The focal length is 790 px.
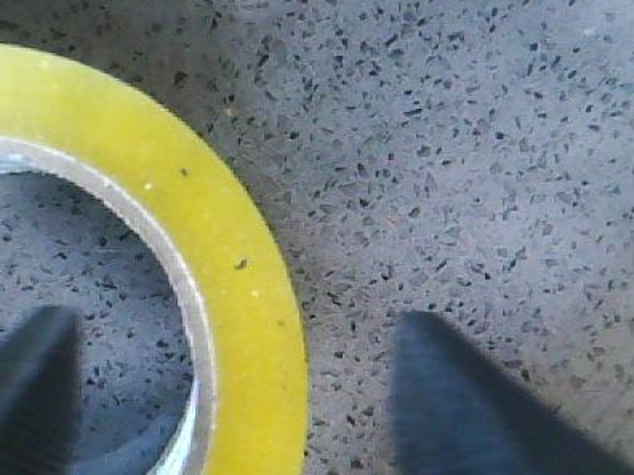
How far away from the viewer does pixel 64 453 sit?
0.083 m

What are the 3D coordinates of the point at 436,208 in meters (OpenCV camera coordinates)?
(0.027, -0.007, 0.181)

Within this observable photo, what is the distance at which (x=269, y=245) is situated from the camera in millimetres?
125

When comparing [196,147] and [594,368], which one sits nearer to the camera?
[196,147]

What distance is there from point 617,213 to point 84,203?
0.119 meters

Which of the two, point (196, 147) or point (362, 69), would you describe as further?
point (362, 69)

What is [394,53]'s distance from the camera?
0.175 m

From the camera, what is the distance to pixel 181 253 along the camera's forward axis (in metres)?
0.122

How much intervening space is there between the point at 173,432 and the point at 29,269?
4.6 cm

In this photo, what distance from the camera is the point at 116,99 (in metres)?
0.119

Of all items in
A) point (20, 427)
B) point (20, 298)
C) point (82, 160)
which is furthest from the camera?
point (20, 298)

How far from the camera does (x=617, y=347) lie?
190 mm

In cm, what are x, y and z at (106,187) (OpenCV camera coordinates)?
(-3.2, -0.8, 11.9)

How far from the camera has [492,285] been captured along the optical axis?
184 millimetres

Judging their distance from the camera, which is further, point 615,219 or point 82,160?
point 615,219

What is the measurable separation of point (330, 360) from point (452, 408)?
91 mm

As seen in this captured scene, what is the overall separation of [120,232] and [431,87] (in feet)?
0.248

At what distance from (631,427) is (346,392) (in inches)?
2.61

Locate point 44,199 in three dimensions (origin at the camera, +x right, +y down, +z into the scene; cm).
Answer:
(-5.8, -0.8, 16.4)

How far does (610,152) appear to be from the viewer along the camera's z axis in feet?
0.608

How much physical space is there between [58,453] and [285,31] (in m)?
0.114

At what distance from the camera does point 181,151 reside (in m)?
0.121

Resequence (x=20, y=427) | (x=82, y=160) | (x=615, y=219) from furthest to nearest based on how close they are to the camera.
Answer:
1. (x=615, y=219)
2. (x=82, y=160)
3. (x=20, y=427)
